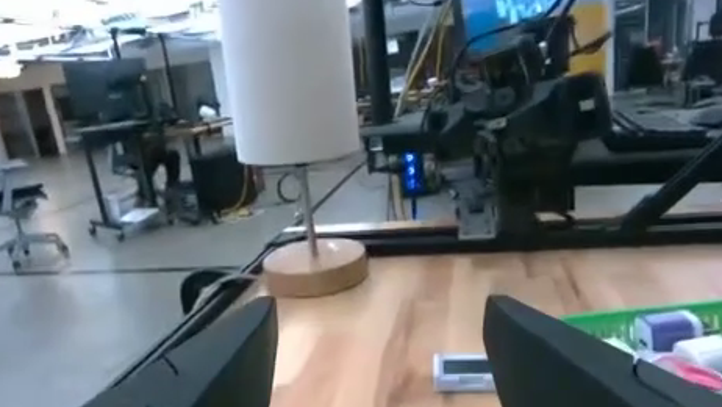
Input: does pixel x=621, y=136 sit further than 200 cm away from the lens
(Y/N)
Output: N.
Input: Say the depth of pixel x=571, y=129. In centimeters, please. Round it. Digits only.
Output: 50
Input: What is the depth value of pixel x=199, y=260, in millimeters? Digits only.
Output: 3275
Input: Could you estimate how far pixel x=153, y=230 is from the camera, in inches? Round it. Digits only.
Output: 163
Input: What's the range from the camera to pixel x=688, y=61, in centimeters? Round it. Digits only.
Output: 447
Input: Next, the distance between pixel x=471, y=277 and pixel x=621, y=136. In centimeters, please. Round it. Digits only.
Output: 48
